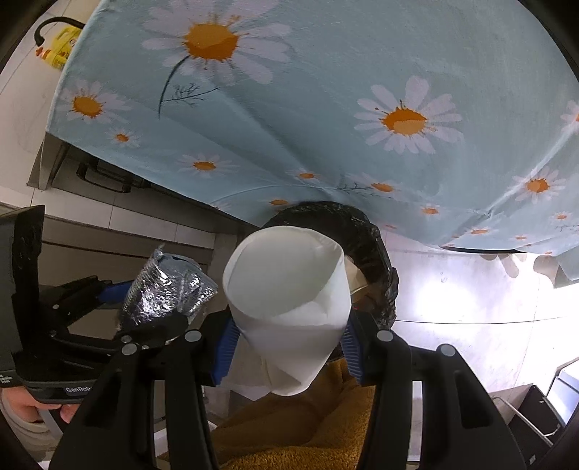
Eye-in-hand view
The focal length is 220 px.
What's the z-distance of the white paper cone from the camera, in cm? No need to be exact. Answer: 8 centimetres
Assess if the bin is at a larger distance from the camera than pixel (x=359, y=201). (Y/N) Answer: Y
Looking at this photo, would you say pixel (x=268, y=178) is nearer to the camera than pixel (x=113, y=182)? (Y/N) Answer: Y
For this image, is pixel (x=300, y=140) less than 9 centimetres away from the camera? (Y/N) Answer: N
